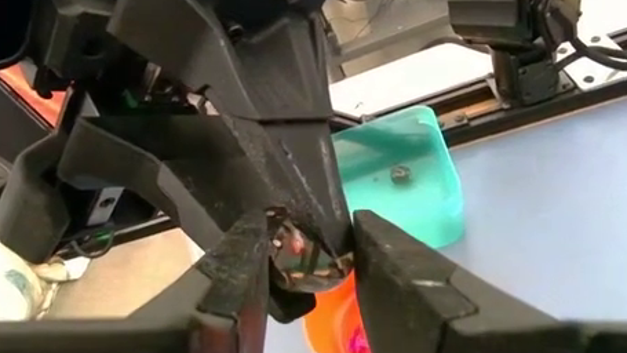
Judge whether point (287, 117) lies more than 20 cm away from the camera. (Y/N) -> N
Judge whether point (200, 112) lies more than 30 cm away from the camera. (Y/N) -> N
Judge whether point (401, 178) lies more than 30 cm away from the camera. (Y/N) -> Y
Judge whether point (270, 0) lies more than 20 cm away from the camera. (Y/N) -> N
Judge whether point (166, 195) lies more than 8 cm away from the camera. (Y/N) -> Y
